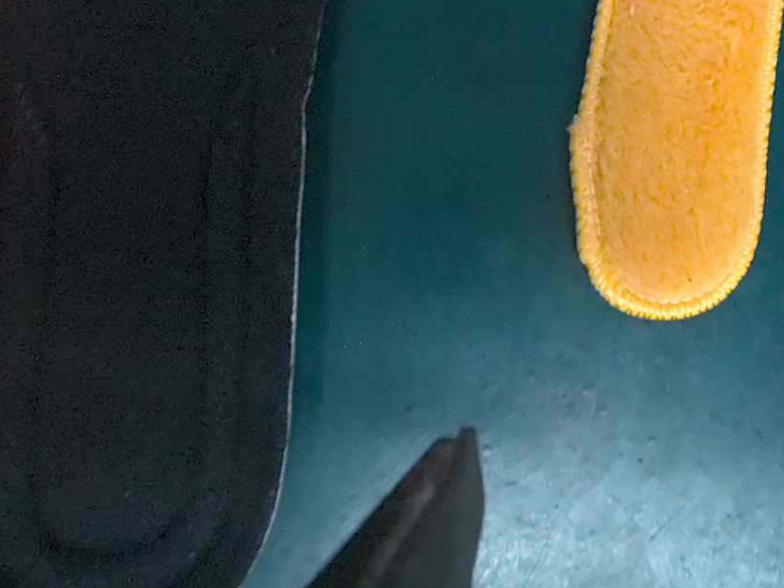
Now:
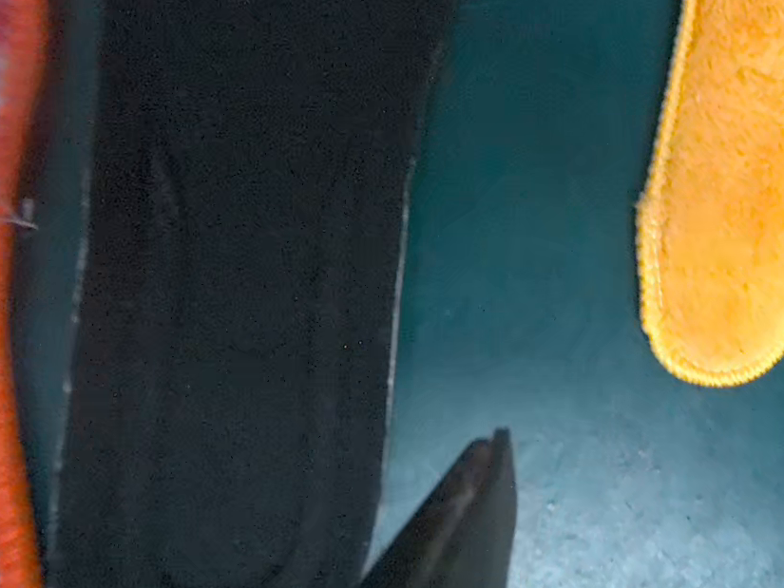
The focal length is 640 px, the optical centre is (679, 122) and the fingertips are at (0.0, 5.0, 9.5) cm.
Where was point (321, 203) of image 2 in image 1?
[209, 128]
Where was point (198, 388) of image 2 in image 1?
[75, 331]
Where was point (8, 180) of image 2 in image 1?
out of view
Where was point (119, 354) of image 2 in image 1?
out of view
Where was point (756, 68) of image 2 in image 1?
out of view
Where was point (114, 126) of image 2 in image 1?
out of view
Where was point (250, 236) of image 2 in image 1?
[129, 165]
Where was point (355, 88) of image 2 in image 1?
[243, 4]
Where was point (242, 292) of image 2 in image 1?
[121, 225]
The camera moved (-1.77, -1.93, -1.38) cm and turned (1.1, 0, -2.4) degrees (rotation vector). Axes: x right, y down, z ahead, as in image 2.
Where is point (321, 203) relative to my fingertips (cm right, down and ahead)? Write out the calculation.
Same point in image 1: (209, 128)
Lens distortion: small
With the camera's turn undone = (209, 128) rotated by (-1.1, 0, 2.4) degrees = (209, 121)
Shift in x = 209 - 321 = -112 px
Pixels from centre = 209 - 679 = -470 px
Depth = (focal length · move right - pixels from centre · move ahead) / shift = (640 · (-1.77) - (-470) · (-1.38)) / (-112) = (-1132.8 - 648.6) / (-112) = -1781.4 / (-112) = 15.9 cm
Right of the camera = (x - centre x) · depth / focal length = (321 - 679) · 15.9 / 640 = -8.9 cm
Down from the camera = (y - centre y) · depth / focal length = (203 - 122) · 15.9 / 640 = 2.0 cm
Offset = (right, down, depth) - fingertips = (-8.9, 2.0, 15.9) - (0.0, 5.0, 9.5) = (-8.9, -3.0, 6.4) cm
Is that point where the fingertips would close? no
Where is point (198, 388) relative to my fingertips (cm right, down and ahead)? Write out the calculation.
Same point in image 1: (75, 331)
Lens distortion: small
With the camera's turn undone = (75, 331) rotated by (-1.1, 0, 2.4) degrees = (63, 319)
Shift in x = 63 - 198 = -135 px
Pixels from centre = 63 - 679 = -616 px
Depth = (focal length · move right - pixels from centre · move ahead) / shift = (640 · (-1.77) - (-616) · (-1.38)) / (-135) = (-1132.8 - 850.08) / (-135) = -1982.88 / (-135) = 14.7 cm
Right of the camera ≈ -11.1 cm
Down from the camera ≈ 5.8 cm
Offset = (right, down, depth) - fingertips = (-11.1, 5.8, 14.7) - (0.0, 5.0, 9.5) = (-11.1, 0.8, 5.2) cm
Is that point where the fingertips would close? no
